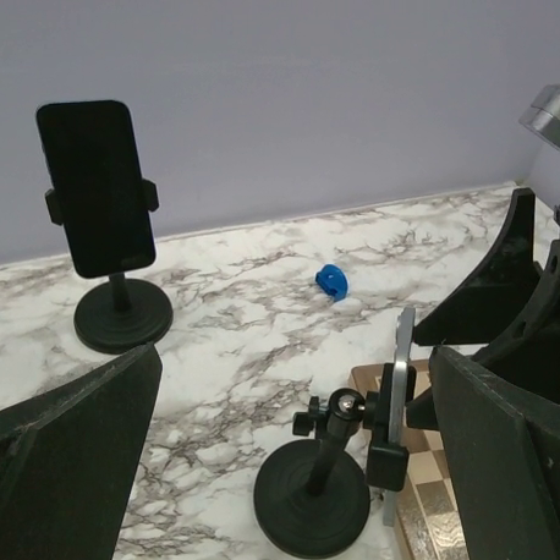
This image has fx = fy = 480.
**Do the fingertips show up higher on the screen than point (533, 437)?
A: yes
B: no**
A: yes

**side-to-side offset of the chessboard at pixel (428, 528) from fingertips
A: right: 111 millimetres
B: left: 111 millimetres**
A: right: 111 millimetres

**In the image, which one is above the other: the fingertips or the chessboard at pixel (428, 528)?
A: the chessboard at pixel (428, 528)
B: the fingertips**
B: the fingertips

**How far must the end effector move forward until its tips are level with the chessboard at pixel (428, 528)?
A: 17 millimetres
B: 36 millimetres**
B: 36 millimetres

